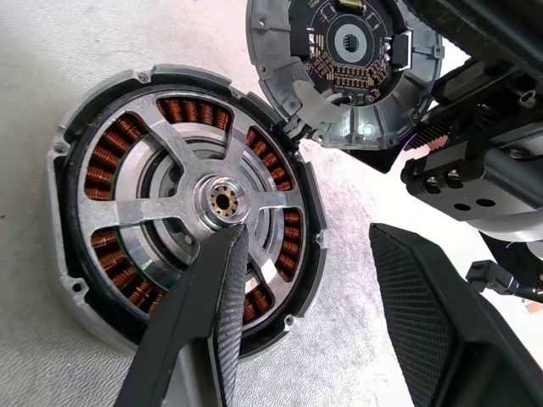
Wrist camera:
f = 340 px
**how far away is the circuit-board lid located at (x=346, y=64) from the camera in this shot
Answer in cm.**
13 centimetres

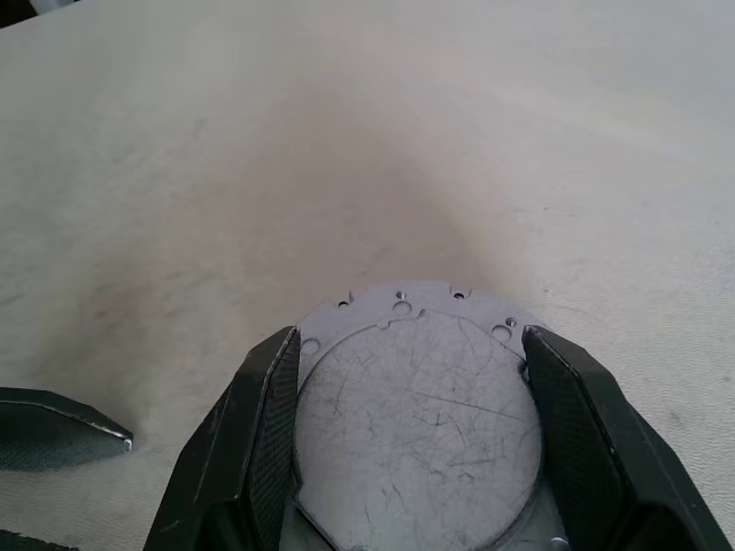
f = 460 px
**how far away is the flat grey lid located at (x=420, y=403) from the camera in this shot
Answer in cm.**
9 centimetres

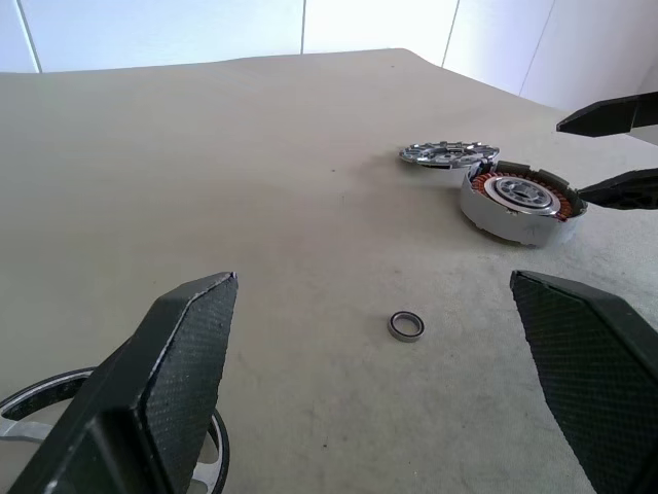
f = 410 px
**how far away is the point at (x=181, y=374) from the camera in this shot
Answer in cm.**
7 centimetres

